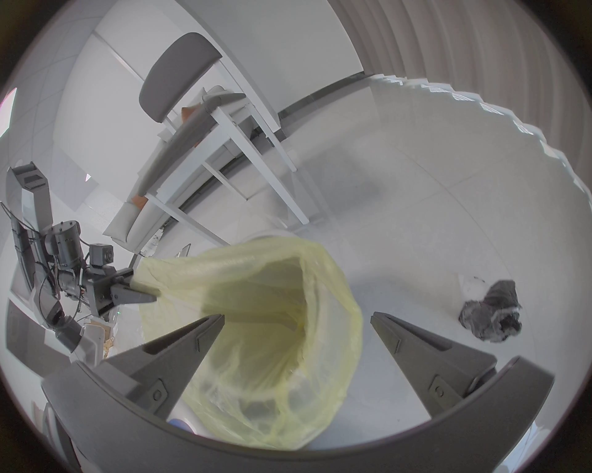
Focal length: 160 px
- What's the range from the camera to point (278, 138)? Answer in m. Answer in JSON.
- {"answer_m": 1.122}
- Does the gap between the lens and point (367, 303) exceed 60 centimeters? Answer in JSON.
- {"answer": false}
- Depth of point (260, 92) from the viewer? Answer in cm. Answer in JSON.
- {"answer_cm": 112.8}
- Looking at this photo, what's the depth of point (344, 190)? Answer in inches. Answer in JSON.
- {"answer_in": 21.3}
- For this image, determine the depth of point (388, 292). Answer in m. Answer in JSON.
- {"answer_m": 0.315}
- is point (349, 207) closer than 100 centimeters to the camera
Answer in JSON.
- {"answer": true}
